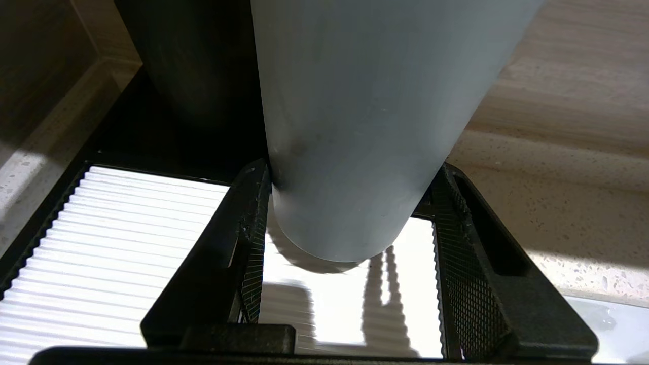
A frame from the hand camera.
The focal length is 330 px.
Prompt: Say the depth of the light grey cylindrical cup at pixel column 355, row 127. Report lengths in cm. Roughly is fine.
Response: 8

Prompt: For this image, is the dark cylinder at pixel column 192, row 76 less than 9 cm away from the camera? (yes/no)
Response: No.

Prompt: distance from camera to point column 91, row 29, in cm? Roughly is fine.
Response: 25

